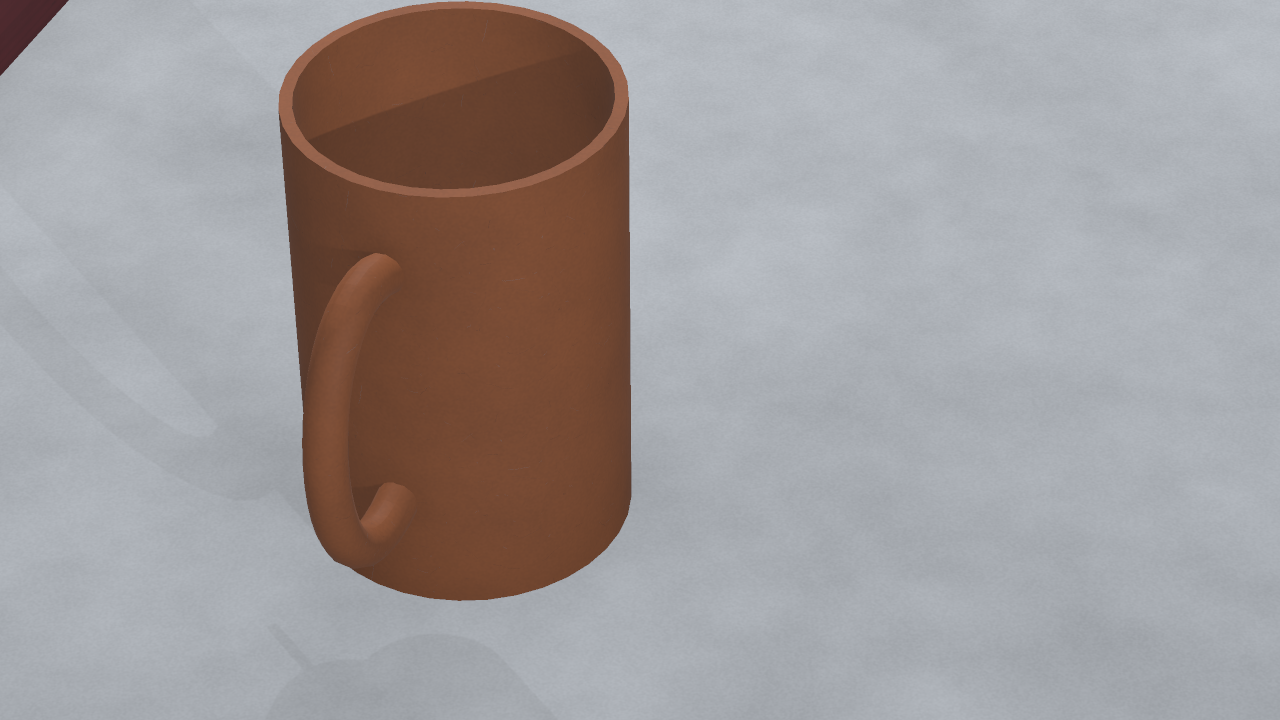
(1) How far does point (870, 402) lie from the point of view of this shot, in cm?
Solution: 85.8
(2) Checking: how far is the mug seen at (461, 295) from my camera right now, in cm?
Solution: 74.6
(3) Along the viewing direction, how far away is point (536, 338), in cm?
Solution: 75.9
